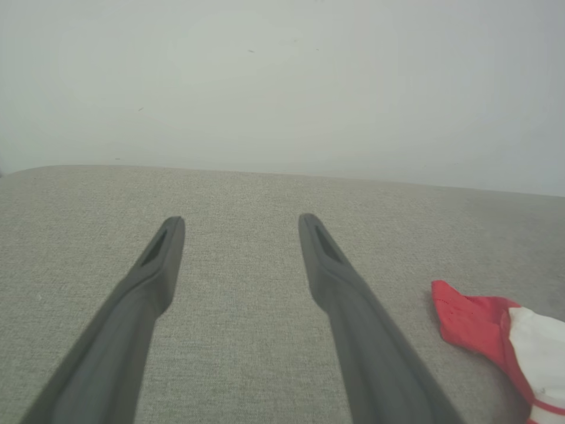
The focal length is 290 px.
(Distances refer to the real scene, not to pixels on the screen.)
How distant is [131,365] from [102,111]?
23.94 inches

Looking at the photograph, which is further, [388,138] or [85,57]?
[388,138]

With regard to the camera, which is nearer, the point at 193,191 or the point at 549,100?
the point at 193,191

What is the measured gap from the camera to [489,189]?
72.0 centimetres

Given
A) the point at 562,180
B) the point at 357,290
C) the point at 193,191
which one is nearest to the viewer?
the point at 357,290

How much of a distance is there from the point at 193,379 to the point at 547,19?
0.785 m

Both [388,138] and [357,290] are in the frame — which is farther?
[388,138]

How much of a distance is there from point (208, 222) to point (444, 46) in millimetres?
532

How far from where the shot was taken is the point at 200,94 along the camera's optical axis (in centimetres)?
52.9

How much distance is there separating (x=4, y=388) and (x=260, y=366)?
0.165 m

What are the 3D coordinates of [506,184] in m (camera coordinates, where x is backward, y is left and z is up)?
(-0.719, -0.528, 0.065)

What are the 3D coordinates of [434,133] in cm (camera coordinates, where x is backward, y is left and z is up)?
(-62.5, -31.5, 16.3)

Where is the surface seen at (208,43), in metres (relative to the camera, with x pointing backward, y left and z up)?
(-0.483, 0.130, 0.294)

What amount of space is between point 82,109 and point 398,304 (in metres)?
0.619

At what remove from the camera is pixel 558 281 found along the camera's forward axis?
32.1 cm

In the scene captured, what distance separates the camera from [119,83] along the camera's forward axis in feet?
1.641

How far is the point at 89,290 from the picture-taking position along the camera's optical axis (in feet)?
0.743

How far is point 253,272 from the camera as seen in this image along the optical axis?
0.267 m

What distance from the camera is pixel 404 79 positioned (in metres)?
0.556

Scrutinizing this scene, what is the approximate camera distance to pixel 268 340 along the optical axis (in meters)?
0.217

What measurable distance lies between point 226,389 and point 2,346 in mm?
162

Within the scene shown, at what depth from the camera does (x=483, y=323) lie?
231 millimetres

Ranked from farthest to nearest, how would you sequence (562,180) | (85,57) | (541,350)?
1. (562,180)
2. (85,57)
3. (541,350)
